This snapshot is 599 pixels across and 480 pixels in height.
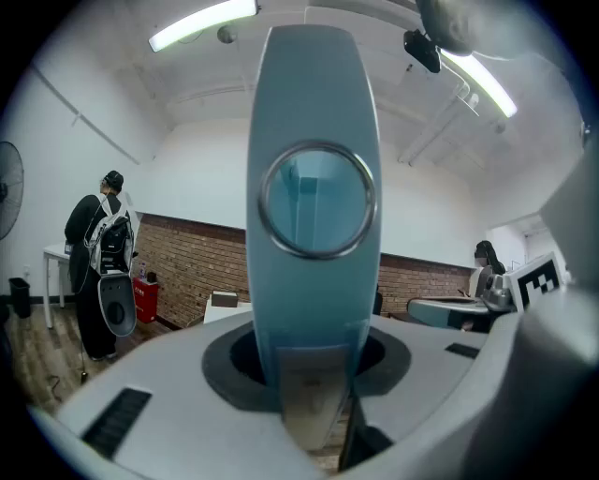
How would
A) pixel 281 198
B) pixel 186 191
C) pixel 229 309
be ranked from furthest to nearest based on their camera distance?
pixel 186 191, pixel 229 309, pixel 281 198

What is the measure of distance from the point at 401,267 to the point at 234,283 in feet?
6.348

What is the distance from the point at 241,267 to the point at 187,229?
0.859 meters

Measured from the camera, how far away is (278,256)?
56 mm

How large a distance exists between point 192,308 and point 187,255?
62.8 cm

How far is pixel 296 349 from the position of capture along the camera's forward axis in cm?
6.1

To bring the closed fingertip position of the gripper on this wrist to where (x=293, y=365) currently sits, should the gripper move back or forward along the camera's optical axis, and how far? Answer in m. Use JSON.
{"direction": "back", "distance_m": 0.050}

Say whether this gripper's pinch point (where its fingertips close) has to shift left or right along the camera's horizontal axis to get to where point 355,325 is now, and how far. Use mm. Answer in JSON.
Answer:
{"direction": "right", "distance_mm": 18}

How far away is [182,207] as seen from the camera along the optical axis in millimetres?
1346

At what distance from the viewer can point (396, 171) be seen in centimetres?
158.8

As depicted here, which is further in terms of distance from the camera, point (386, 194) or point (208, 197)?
point (386, 194)

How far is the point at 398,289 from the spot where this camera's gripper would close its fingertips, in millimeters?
1858

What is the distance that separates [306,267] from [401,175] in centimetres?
219.8

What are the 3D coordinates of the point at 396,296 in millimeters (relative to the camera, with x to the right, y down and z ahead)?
(1131, 702, 1439)

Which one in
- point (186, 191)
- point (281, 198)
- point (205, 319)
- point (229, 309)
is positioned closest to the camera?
point (281, 198)

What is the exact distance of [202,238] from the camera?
1441 millimetres

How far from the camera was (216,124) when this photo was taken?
1.580 metres

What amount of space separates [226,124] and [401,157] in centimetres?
255.2

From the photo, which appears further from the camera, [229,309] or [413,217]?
[413,217]

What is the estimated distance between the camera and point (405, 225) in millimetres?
1464

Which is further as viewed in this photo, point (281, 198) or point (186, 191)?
point (186, 191)

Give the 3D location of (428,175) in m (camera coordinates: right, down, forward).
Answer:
(1.944, -0.964, 1.637)

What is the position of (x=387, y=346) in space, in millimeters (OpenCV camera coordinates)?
(41, 52, 52)

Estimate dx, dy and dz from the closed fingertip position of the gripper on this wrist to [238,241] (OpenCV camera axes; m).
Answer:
(-0.703, -0.019, 1.351)

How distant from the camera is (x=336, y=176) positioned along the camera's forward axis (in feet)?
0.176

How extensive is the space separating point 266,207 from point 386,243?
1.647m

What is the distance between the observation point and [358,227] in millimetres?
55
